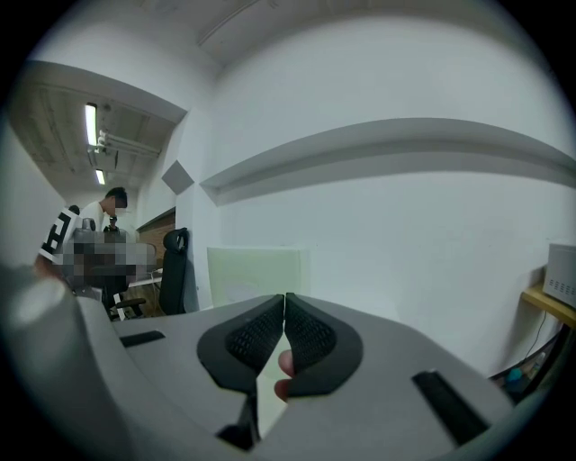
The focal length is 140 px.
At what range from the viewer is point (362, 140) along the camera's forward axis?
478 millimetres

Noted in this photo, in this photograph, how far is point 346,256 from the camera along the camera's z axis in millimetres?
557

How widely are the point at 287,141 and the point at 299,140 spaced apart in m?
0.050

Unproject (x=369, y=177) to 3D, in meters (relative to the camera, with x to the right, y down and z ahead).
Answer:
(0.348, -0.217, 0.517)

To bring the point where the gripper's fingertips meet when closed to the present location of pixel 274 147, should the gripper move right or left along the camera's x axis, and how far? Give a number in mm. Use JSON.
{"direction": "left", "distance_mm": 54}

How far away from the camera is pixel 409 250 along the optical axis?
43.8cm

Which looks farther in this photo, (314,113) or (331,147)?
(331,147)

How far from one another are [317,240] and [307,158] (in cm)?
41.6

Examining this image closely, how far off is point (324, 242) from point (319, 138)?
44.8 centimetres

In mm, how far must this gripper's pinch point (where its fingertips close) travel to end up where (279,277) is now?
116

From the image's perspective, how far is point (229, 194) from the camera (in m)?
0.909

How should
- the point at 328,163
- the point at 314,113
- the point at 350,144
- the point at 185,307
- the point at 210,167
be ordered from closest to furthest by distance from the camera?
the point at 314,113, the point at 350,144, the point at 328,163, the point at 210,167, the point at 185,307

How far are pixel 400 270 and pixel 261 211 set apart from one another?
744 mm

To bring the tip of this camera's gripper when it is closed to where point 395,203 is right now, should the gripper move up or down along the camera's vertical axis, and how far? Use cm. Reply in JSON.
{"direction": "up", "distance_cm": 15.2}

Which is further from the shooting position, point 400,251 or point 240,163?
point 240,163

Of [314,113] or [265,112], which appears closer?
[314,113]

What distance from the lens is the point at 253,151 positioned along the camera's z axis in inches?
23.62

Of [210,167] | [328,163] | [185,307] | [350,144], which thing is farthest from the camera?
[185,307]

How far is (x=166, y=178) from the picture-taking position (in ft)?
2.880

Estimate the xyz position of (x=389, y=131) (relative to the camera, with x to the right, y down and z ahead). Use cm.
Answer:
(39.4, -38.1, 39.2)

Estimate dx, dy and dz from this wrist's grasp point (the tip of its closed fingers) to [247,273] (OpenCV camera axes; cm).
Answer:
(-7.1, 3.2, 13.6)

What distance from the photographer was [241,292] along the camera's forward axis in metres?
0.247

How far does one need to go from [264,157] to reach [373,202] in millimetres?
543

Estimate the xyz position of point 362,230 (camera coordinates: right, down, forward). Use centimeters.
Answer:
(30.8, 1.2, 53.0)

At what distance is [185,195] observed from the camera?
897mm

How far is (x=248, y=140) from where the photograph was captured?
2.023 ft

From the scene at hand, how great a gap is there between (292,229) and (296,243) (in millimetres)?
74
